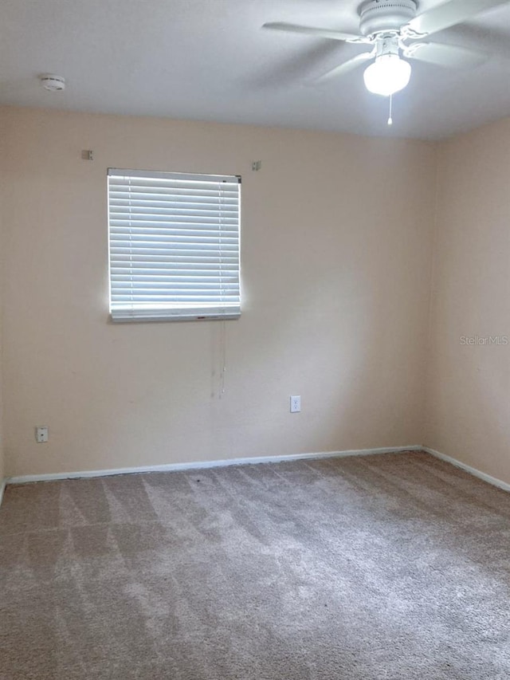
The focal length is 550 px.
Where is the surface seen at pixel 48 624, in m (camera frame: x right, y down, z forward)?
(-0.79, 1.09, 2.11)

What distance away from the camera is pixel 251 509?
3186 millimetres

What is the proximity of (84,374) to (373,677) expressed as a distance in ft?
8.17

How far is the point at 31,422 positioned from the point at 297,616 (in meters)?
2.17

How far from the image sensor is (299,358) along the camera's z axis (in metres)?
4.04

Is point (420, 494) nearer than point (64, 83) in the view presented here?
No

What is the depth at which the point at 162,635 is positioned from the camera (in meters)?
2.05

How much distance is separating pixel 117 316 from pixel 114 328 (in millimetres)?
86

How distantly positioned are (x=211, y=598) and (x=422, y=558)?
1058 mm

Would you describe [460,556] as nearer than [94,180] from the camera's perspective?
Yes

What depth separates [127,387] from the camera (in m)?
3.69

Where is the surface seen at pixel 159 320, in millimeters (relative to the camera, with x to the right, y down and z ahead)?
(-642, -134, 3703)

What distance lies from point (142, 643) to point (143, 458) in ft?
5.99

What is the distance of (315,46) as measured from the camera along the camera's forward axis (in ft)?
7.82

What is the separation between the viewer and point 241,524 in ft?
9.78

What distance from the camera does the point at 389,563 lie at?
2611mm

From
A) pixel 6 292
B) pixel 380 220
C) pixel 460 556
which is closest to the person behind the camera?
pixel 460 556

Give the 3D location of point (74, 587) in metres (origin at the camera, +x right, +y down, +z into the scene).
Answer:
(-0.77, 1.06, 2.35)

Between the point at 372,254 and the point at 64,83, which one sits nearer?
the point at 64,83

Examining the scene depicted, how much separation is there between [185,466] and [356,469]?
3.97ft

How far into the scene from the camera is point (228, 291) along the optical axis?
3830 mm

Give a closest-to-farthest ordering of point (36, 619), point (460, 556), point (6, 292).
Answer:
point (36, 619)
point (460, 556)
point (6, 292)

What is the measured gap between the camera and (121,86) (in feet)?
9.65
